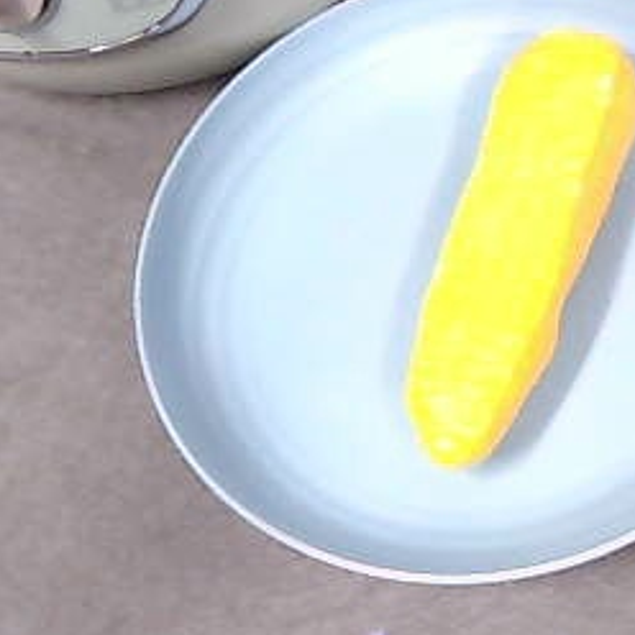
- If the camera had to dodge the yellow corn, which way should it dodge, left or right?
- Left.
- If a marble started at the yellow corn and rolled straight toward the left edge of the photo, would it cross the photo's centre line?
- Yes.
